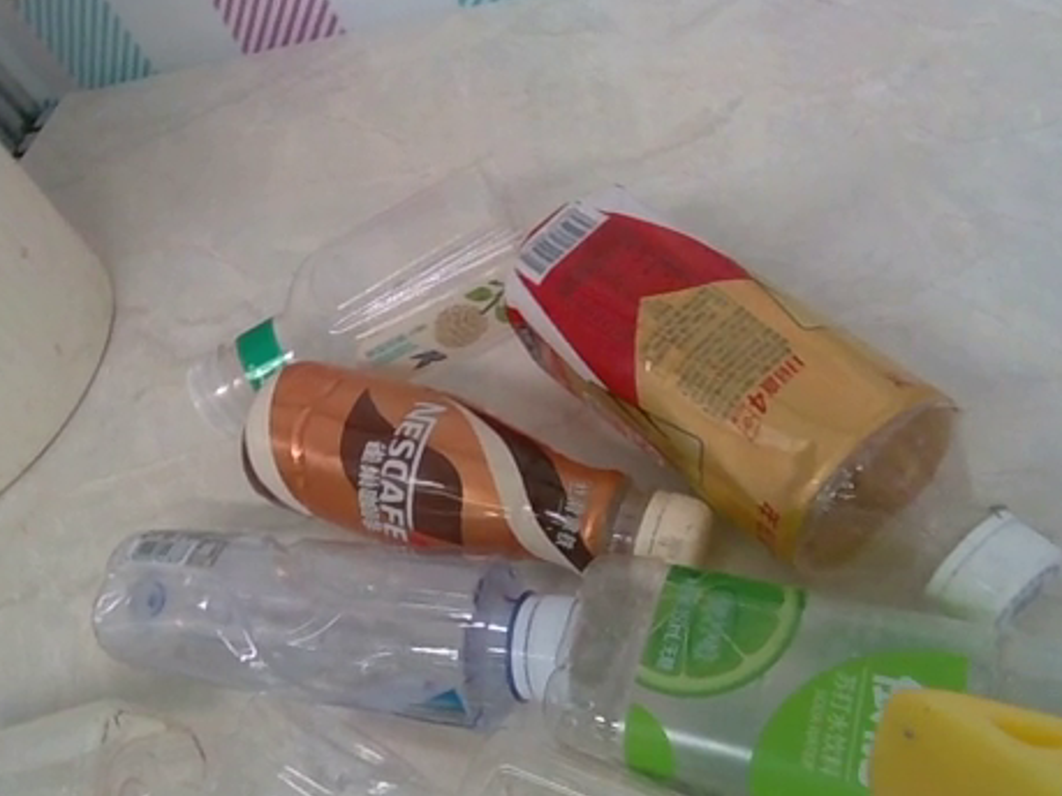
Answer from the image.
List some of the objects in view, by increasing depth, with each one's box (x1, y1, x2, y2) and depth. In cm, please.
1. clear plastic bottle: [93, 530, 530, 727], 28.5 cm
2. brown Nescafe bottle: [243, 363, 713, 569], 30.2 cm
3. clear plastic bottle: [187, 167, 521, 433], 35.5 cm

